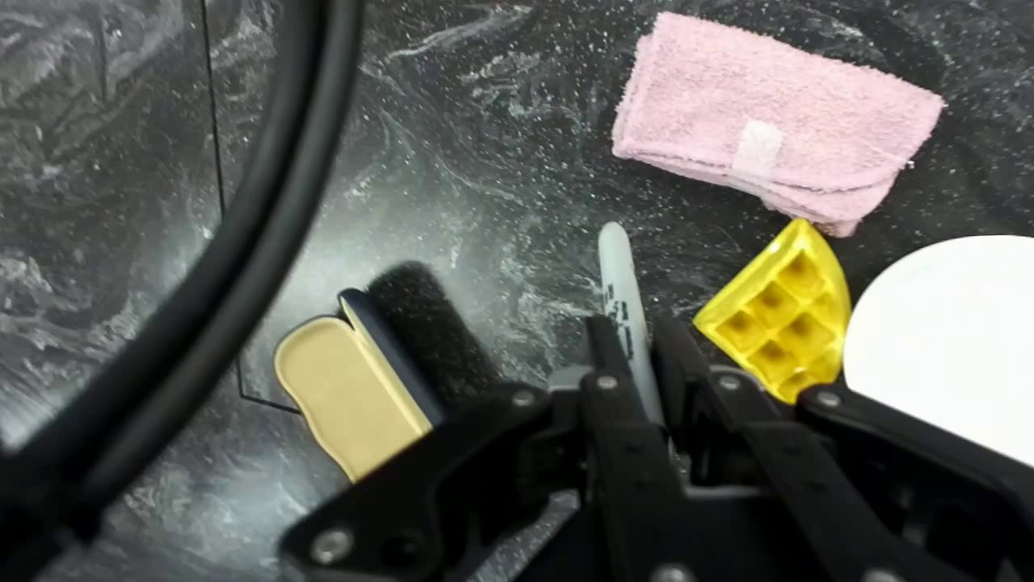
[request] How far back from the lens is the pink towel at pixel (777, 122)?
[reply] 301 millimetres
